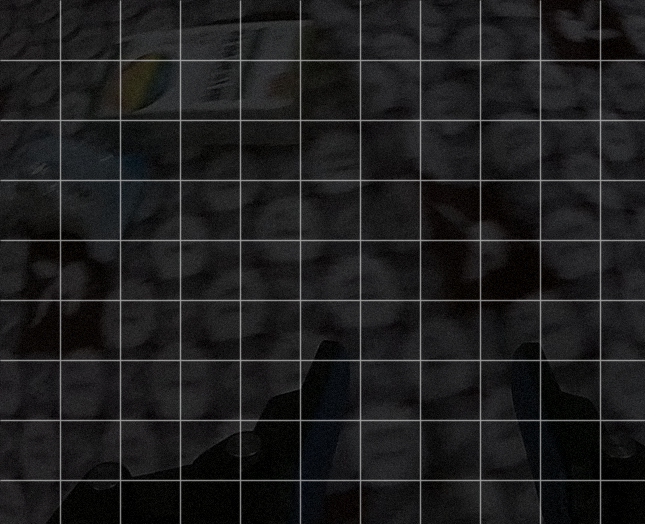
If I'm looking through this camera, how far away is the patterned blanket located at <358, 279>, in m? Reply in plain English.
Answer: The patterned blanket located at <358, 279> has a depth from the camera of 0.176 m.
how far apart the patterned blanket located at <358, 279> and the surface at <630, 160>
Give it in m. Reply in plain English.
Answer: distance from the patterned blanket located at <358, 279> to the surface at <630, 160> is roughly 0.135 m
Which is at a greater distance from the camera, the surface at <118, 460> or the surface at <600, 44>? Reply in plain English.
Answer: Seen from the camera, of the surface at <118, 460> and the surface at <600, 44> the further one is the surface at <600, 44>.
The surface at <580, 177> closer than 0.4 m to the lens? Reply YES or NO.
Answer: YES.
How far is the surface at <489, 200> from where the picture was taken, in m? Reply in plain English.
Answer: The distance between the camera and the surface at <489, 200> comes out to 0.185 m.
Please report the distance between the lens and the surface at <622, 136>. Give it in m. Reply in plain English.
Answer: The distance from the camera to the surface at <622, 136> is 0.185 m.
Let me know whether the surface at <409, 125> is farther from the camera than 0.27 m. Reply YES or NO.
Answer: NO.
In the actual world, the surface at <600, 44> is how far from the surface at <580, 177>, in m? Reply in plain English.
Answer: The real-world distance between the surface at <600, 44> and the surface at <580, 177> is approximately 0.089 m.
